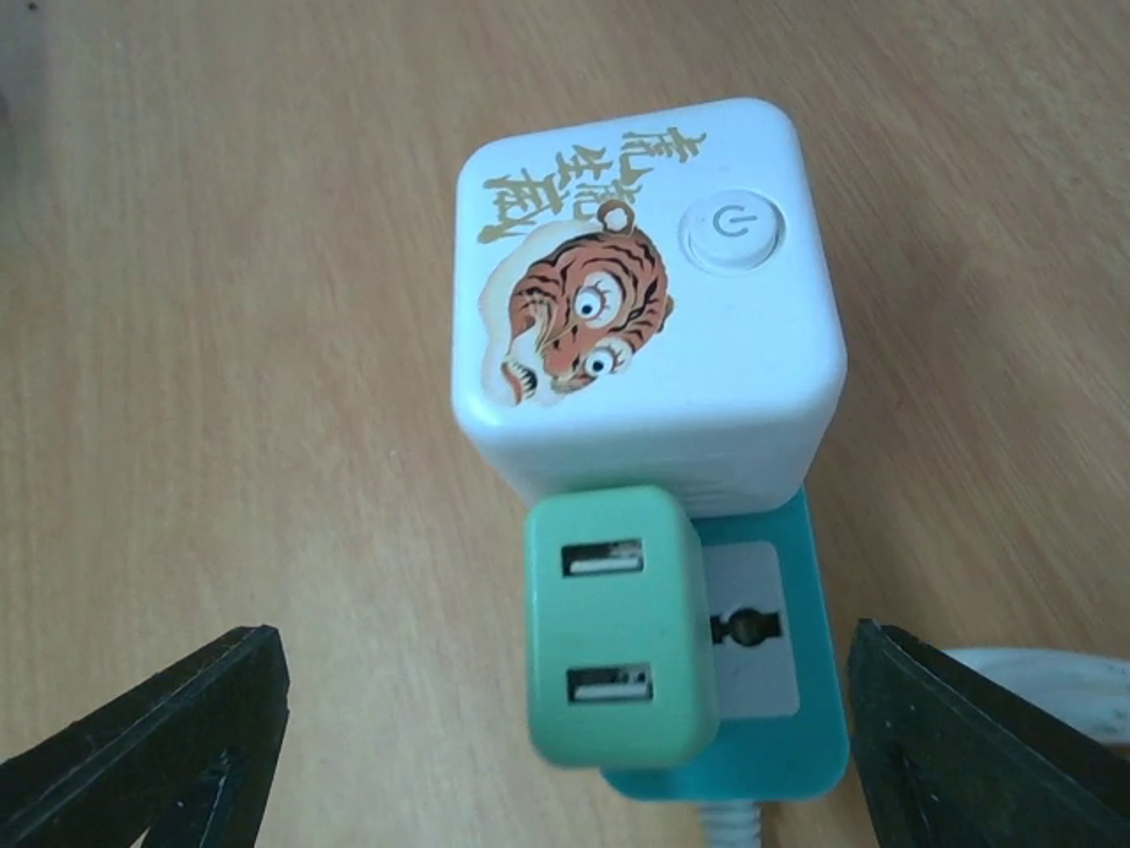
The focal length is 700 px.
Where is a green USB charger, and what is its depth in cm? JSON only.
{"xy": [622, 693], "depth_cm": 9.7}
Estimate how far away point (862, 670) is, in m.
0.090
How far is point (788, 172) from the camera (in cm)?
10.3
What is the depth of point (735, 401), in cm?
9.2
